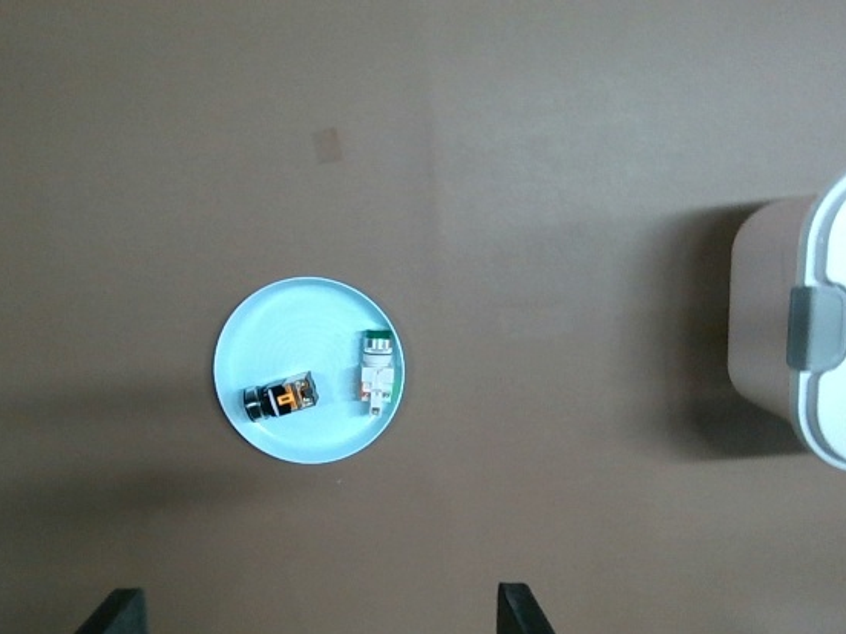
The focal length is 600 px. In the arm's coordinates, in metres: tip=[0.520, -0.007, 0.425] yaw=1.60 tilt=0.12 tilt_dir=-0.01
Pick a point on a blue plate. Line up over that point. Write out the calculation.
Blue plate: at (302, 325)
Where the gripper would land: (354, 349)
Error right in the picture ≈ -0.050 m
Error up in the picture ≈ 0.024 m
Picture right, in the arm's axes = (cos(yaw), sin(yaw)) = (cos(1.60), sin(1.60)) = (-0.029, 1.000)
Picture up, in the arm's axes = (-sin(yaw), cos(yaw)) = (-1.000, -0.029)
Move = error right · picture right + error up · picture up = -0.050 · (-0.029, 1.000) + 0.024 · (-1.000, -0.029) = (-0.023, -0.051) m
Target = tip + move = (0.520, -0.007) + (-0.023, -0.051) = (0.497, -0.058) m
Distance to move = √((-0.023)² + (-0.051)²) = 0.056 m
Already lined up (within 0.02 m)? 0.056 ≥ 0.02, so no
